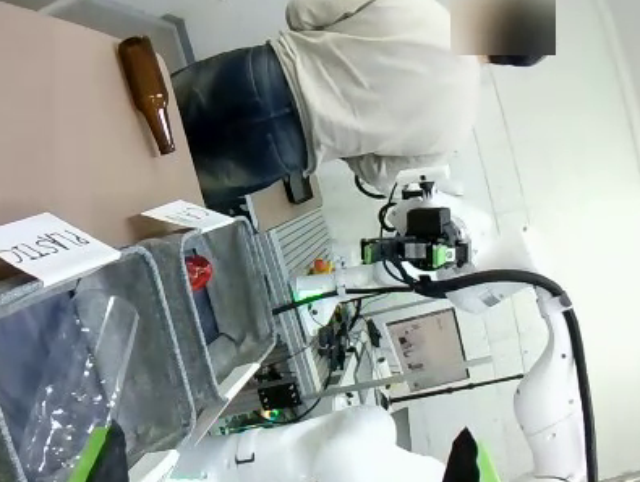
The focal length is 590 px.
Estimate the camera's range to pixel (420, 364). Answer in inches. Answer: 116.3 in
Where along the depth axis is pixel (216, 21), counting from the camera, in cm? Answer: 354.6 cm
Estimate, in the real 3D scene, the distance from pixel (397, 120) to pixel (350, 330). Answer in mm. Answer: 1286 mm
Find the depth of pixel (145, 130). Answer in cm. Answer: 90.1 cm
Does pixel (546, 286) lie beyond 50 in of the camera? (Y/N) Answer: N
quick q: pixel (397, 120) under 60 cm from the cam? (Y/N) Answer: N
